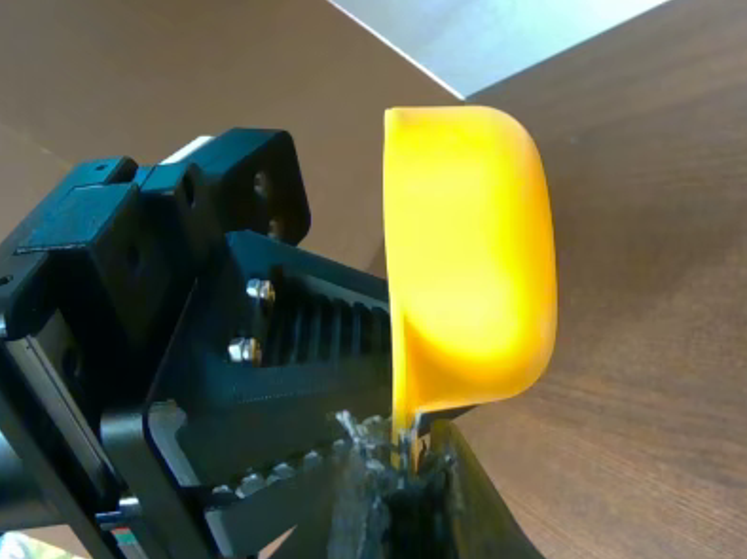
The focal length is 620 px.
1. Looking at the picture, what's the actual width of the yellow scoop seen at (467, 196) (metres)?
Approx. 0.027 m.
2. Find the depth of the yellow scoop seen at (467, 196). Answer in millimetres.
Approx. 101 mm.
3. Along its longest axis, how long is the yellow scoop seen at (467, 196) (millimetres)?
Approx. 52 mm.
